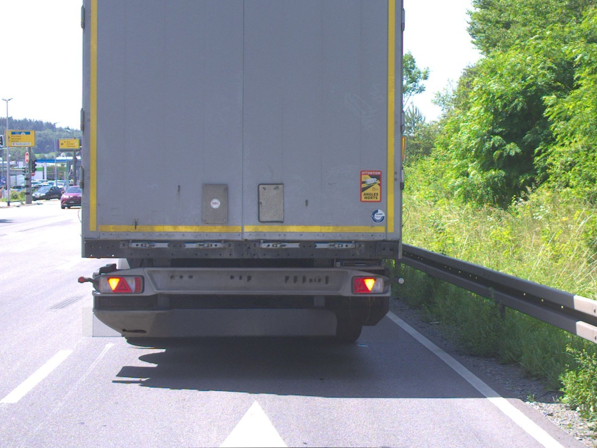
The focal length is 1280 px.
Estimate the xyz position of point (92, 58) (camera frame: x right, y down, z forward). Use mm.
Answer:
(-1613, -1285, 9987)

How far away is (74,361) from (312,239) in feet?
8.94

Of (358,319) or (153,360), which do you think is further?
(153,360)

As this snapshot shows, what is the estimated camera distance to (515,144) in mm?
30865

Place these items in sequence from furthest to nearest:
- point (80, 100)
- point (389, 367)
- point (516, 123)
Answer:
point (516, 123), point (389, 367), point (80, 100)

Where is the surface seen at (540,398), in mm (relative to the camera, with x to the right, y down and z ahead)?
(1837, 1315, 9717)

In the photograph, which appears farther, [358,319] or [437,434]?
[358,319]

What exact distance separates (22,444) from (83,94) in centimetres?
324

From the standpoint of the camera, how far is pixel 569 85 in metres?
30.9

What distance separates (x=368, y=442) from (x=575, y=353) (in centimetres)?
346

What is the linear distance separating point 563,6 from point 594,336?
32.0m

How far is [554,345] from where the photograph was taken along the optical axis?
1111 cm

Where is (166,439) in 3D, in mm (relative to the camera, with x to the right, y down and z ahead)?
(-822, 1343, 8000)

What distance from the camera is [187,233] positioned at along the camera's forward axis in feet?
33.0

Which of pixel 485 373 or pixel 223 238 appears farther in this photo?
pixel 485 373

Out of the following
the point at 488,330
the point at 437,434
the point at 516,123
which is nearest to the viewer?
the point at 437,434

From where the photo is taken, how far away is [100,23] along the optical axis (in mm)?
9983

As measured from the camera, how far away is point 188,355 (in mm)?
12011

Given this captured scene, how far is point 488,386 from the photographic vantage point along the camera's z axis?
1033 cm

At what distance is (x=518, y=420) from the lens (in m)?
8.67

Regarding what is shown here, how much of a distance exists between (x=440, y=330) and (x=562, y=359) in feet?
12.9

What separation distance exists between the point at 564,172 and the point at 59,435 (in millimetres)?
19539

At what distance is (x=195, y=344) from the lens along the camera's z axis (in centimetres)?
1296
